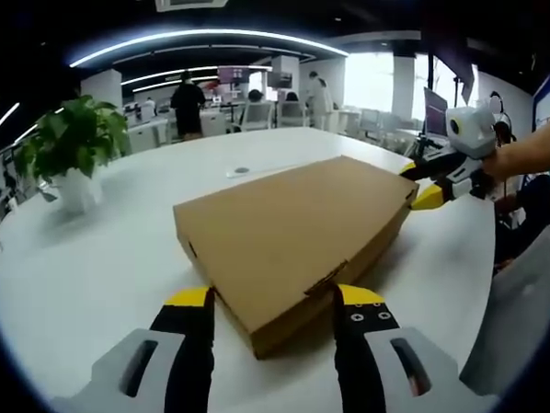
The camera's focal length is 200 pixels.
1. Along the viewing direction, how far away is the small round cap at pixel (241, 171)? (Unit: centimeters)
51.2 centimeters
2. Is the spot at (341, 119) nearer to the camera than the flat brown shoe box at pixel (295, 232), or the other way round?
The flat brown shoe box at pixel (295, 232)
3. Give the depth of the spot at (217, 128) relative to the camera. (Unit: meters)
2.798 meters
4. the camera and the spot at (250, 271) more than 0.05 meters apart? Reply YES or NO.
YES
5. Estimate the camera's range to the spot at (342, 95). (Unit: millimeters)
4819 millimeters
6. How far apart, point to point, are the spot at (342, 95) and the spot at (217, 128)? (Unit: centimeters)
409.0 centimeters
